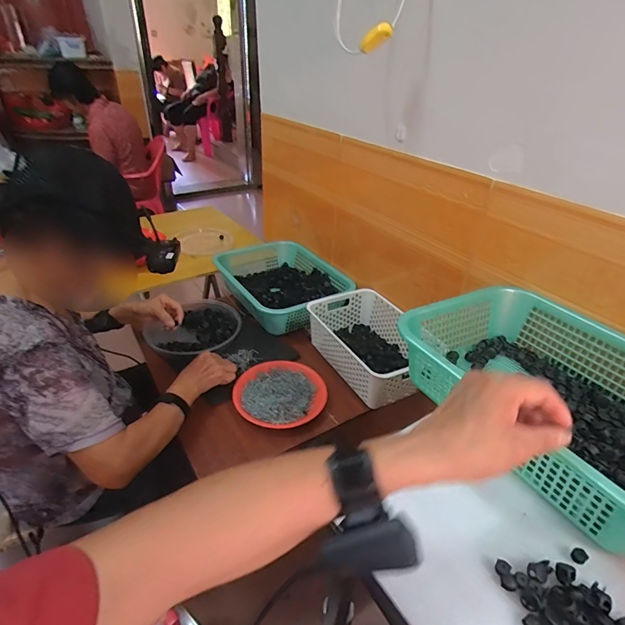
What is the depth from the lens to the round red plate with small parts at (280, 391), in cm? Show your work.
Edge pixels: (232, 395), (327, 395)
Actual span parallel to the image plane ≈ 20.6 cm
Apparent span = 327 − 232 = 95 px
Focal length ≈ 400 px
Distance from the camera = focal length × actual span / apparent span = 400 × 20.6 / 95 = 86.7 cm
